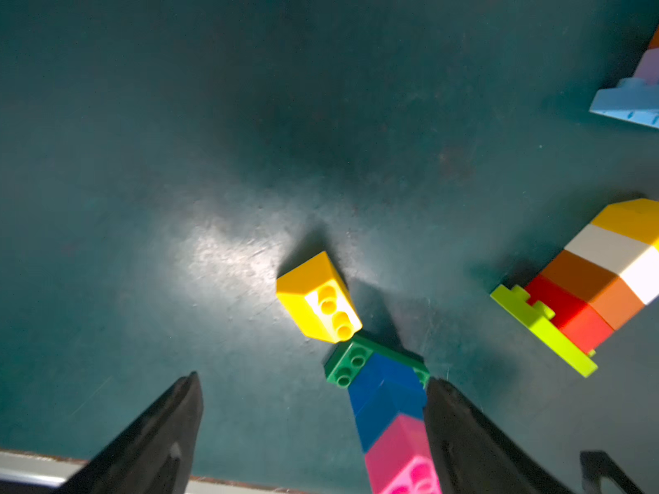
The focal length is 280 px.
Depth of the point at (607, 157) from the viewer? I need it in centimetres. A rough figure will do.
15 centimeters.

Can you measure the point at (80, 26) to the point at (186, 432)? I need it in centimetres. A rough figure will do.
14 centimeters.

Okay, the point at (305, 226) versus the point at (186, 432): which one's closer to the camera?
The point at (186, 432).

For this image, determine the depth of the point at (254, 325). I need it in centimetres. A rough figure will do.
16 centimeters.

For this image, determine the depth of the point at (329, 110). I need it in centimetres. A rough figure will do.
12 centimeters.

